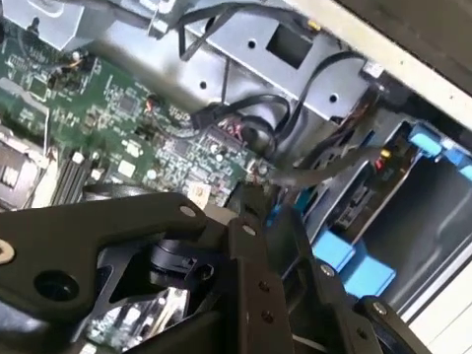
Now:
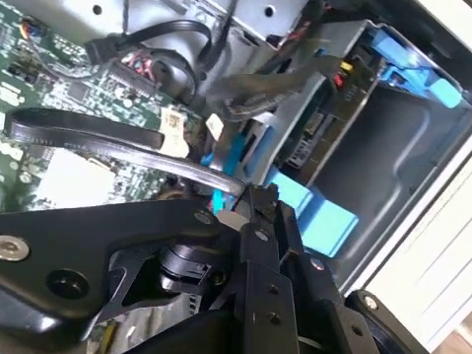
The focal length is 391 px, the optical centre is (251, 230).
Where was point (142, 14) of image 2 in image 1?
[237, 88]
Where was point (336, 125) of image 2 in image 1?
[378, 197]
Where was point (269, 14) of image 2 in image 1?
[333, 100]
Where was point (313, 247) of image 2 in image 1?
[354, 293]
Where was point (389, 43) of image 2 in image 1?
[422, 137]
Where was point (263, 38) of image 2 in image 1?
[328, 118]
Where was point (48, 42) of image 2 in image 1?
[165, 111]
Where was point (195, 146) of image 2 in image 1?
[272, 194]
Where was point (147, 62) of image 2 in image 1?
[237, 126]
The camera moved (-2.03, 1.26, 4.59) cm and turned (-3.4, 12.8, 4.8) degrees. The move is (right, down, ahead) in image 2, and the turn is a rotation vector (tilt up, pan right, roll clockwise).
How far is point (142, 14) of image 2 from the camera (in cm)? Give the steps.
Match in image 1: (237, 88)
Lens distortion: small
Corrected for the turn = (237, 88) rotated by (3.4, -12.8, -4.8) degrees = (132, 61)
Shift in y = 61 − 14 = 47 px
Pixels from centre = 61 − 230 = -169 px
Depth = (focal length × move down − pixels from centre × move ahead) / shift = (391 × 1.26 − (-169) × 4.59) / 47 = (492.66 − (-775.71)) / 47 = 1268.37 / 47 = 27.0 cm
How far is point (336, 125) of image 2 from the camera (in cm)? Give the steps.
Match in image 1: (378, 197)
Lens distortion: small
Corrected for the turn = (378, 197) rotated by (3.4, -12.8, -4.8) degrees = (283, 169)
Shift in x = 283 − 336 = -53 px
Pixels from centre = 283 − 251 = 32 px
Depth = (focal length × move right − pixels from centre × move ahead) / shift = (391 × (-2.03) − 32 × 4.59) / (-53) = (-793.73 − 146.88) / (-53) = -940.61 / (-53) = 17.7 cm
